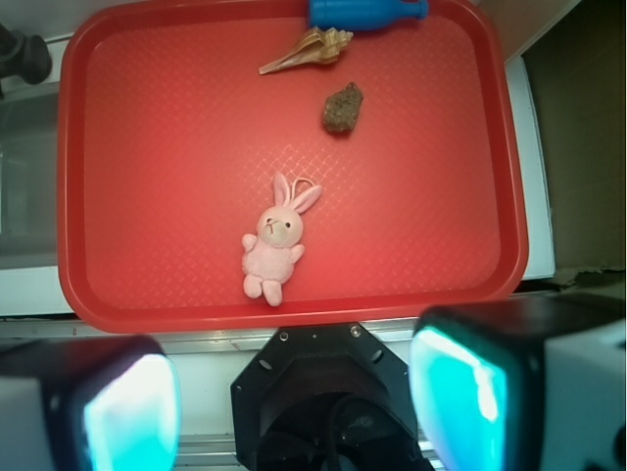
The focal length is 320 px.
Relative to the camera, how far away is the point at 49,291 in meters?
0.284

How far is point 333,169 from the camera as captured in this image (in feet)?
0.953

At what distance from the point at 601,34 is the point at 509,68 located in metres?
0.093

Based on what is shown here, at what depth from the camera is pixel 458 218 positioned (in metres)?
0.291

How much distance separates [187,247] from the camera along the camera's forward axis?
11.15 inches

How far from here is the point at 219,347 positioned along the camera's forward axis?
28.1 cm

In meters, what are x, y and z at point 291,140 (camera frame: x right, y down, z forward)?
(-0.006, -0.089, 0.291)

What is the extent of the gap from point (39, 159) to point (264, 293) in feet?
0.824

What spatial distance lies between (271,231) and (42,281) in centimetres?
22.2

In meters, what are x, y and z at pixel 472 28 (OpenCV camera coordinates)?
(0.172, -0.207, 0.297)

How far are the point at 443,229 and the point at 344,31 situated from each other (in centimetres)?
19.3

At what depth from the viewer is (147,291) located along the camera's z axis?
280 millimetres

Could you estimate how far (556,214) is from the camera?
29.2cm

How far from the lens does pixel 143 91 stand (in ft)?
0.950

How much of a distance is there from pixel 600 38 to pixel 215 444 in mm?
465

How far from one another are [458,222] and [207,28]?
0.296 metres

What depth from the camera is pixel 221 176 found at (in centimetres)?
28.7

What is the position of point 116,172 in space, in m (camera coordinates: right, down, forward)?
(-0.164, -0.061, 0.285)
